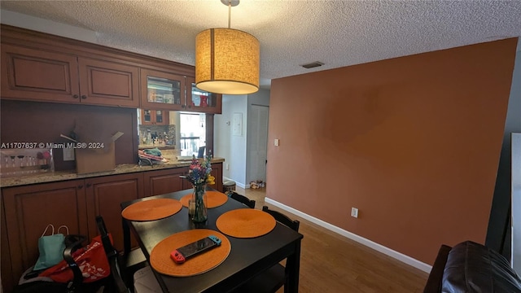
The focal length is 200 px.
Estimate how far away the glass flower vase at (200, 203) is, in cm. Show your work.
Edges: (199, 183), (199, 223)
True size: about 27.4 cm
Size in pixels = 223 - 183 = 40 px
Distance = focal length * true size / size in pixels = 200 * 27.4 / 40 = 137.0 cm
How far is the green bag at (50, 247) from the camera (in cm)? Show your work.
Edges: (52, 224), (42, 270)
True size: about 38.6 cm
Size in pixels = sqrt((52 - 42)^2 + (270 - 224)^2) = 47 px
Distance = focal length * true size / size in pixels = 200 * 38.6 / 47 = 164.3 cm
